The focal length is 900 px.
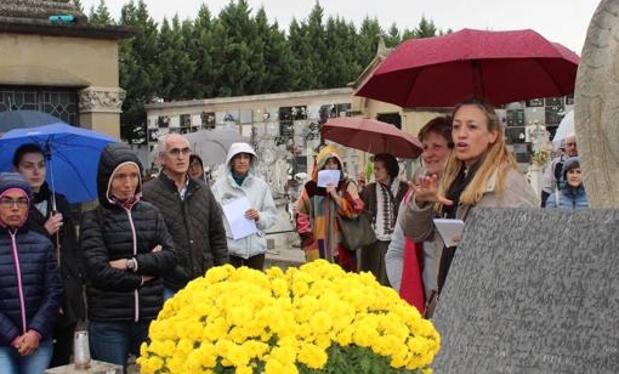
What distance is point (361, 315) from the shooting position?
8.63ft

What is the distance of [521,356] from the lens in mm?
3917

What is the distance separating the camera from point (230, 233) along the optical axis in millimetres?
7477

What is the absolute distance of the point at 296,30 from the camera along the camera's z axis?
40845mm

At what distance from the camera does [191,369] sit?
2562 millimetres

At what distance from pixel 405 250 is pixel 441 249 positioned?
0.30 m

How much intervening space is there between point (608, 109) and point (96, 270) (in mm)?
3155

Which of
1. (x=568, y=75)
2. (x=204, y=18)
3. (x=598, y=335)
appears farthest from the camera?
(x=204, y=18)

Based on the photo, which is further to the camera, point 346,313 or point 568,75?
point 568,75

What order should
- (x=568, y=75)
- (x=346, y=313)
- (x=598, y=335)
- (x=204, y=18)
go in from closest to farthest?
(x=346, y=313)
(x=598, y=335)
(x=568, y=75)
(x=204, y=18)

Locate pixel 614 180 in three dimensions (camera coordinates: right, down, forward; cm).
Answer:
(189, -4, 546)

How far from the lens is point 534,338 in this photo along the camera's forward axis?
3924mm

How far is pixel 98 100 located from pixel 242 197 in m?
4.80

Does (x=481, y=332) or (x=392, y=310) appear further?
(x=481, y=332)

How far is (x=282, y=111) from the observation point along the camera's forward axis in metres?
20.2

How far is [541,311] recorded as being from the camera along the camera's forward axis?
398 cm

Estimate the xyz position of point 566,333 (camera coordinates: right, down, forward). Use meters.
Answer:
(1.12, 0.64, 3.85)

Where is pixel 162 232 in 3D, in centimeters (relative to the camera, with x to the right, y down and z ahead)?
(-84, 26, 518)

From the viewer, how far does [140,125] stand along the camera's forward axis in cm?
3419

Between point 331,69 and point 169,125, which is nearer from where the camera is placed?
point 169,125

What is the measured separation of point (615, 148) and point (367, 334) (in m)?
3.41

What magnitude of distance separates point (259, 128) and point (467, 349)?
16534 millimetres

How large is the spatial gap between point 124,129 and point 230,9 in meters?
7.77
